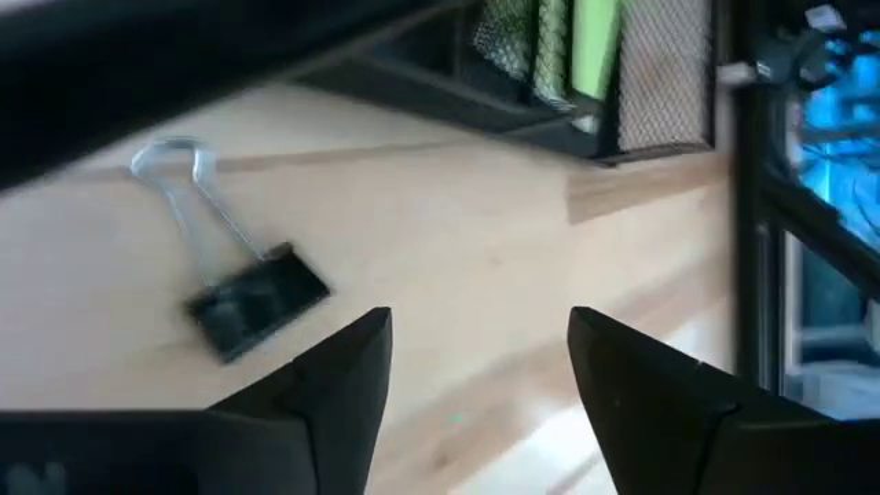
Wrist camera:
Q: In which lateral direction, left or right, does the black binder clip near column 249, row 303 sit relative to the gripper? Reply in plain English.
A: My answer: left.
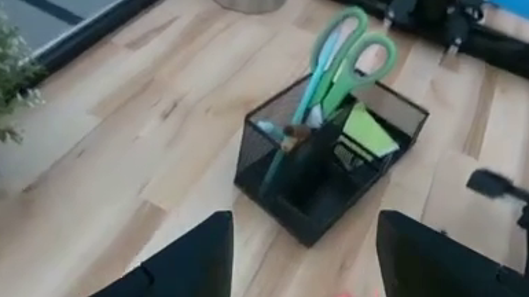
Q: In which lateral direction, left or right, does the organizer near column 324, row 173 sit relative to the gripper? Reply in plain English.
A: My answer: right.
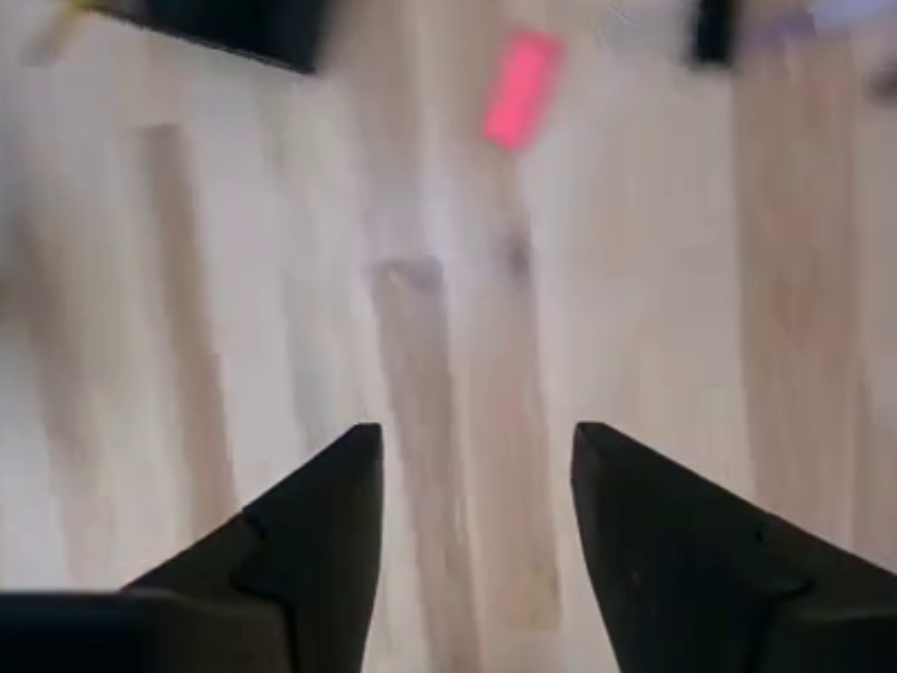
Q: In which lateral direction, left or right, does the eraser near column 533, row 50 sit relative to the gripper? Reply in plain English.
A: My answer: right.
